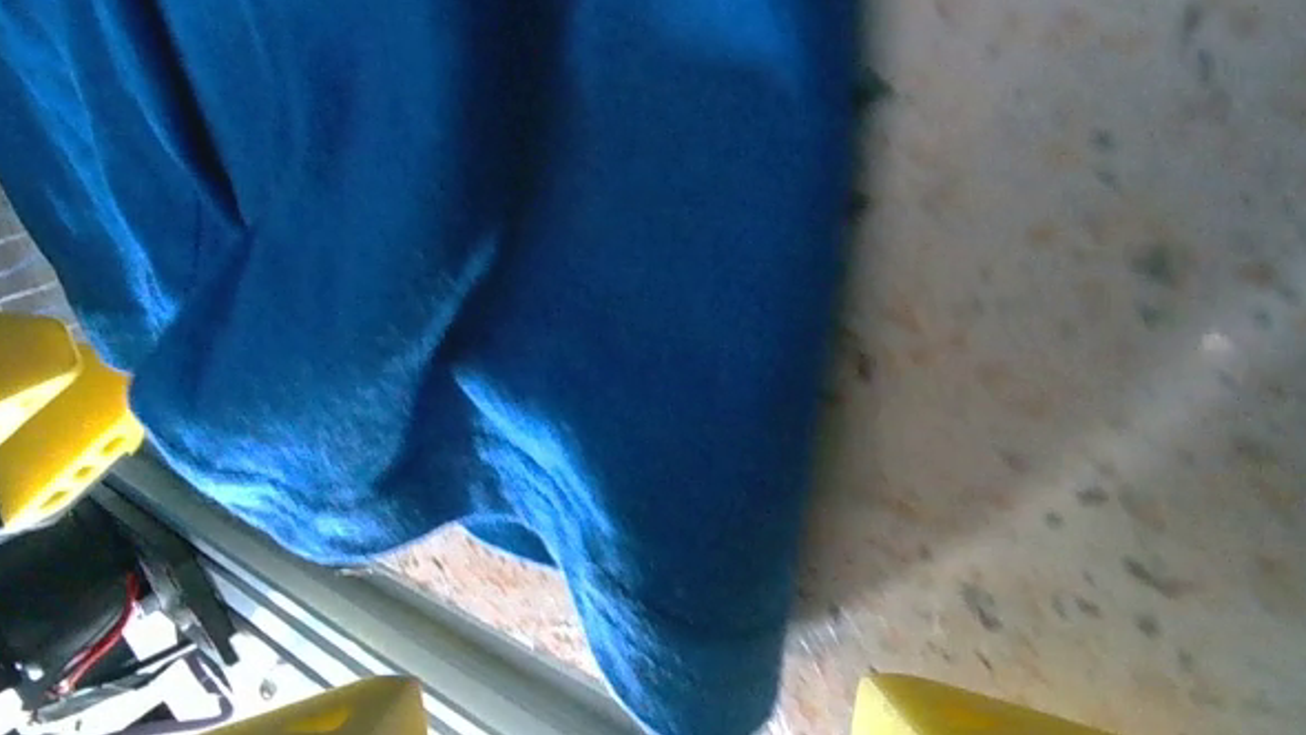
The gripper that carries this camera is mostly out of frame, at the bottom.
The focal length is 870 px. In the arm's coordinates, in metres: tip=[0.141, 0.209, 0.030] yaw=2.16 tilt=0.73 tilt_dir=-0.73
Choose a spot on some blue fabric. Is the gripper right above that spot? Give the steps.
Blue fabric: at (432, 164)
Where the gripper would land: (667, 686)
Error right in the image ≈ -0.034 m
Error up in the image ≈ 0.049 m
Image right, in the arm's axes = (cos(yaw), sin(yaw)) = (cos(2.16), sin(2.16)) = (-0.556, 0.831)
Image up, in the arm's axes = (-sin(yaw), cos(yaw)) = (-0.831, -0.556)
Move = error right × image right + error up × image up = -0.034 × (-0.556, 0.831) + 0.049 × (-0.831, -0.556) = (-0.022, -0.055) m
Goal = tip + move = (0.141, 0.209) + (-0.022, -0.055) = (0.119, 0.154) m
Distance to move = √((-0.022)² + (-0.055)²) = 0.059 m
Lined up (within 0.02 m)? 0.059 ≥ 0.02, so no
